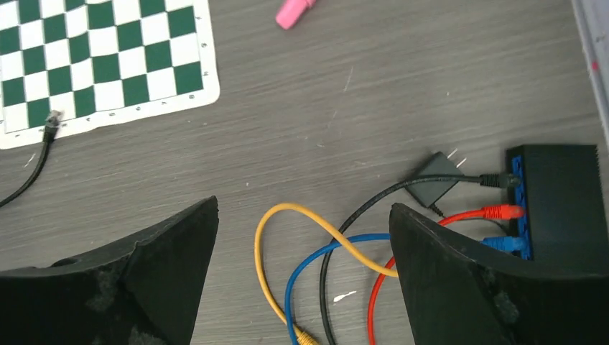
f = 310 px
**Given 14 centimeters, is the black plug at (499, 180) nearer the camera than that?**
no

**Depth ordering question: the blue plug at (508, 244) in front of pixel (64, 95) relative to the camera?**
yes

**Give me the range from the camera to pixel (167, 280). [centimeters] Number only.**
9.9

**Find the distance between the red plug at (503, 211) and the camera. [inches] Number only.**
11.3

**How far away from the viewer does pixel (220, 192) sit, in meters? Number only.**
0.367

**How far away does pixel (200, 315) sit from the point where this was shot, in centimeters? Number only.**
36.2

